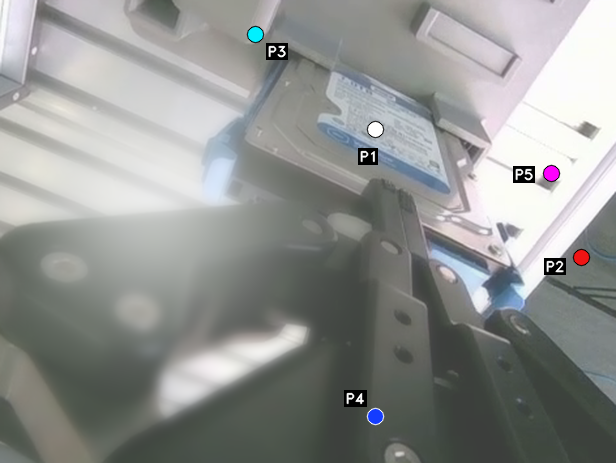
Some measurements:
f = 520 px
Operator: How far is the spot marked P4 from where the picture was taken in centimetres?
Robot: 6.8 cm
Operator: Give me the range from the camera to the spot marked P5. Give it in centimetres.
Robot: 31.8 cm
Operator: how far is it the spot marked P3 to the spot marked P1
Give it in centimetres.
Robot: 7.8 cm
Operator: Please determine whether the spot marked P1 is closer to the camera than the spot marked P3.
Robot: no
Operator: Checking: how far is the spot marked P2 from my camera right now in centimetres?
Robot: 126.3 cm
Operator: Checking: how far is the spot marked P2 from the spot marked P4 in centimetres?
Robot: 138.0 cm
